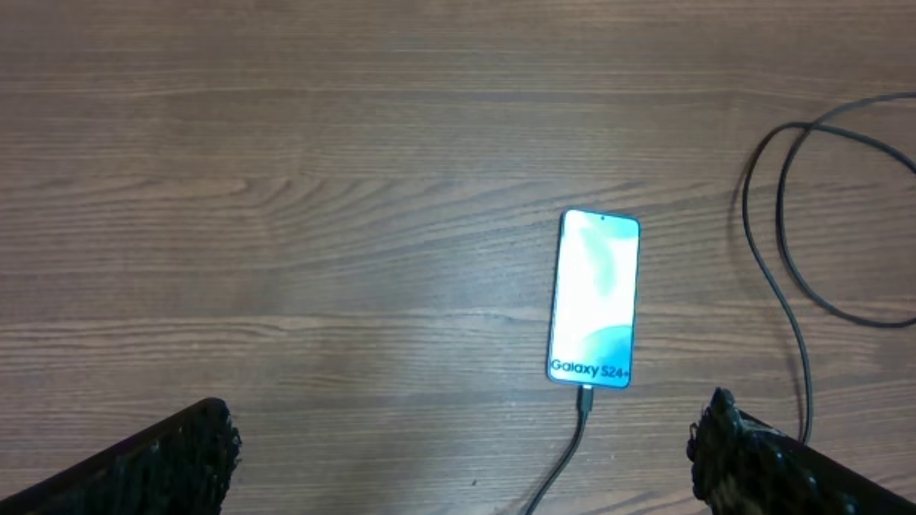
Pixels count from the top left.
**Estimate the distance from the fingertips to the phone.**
36.8 centimeters

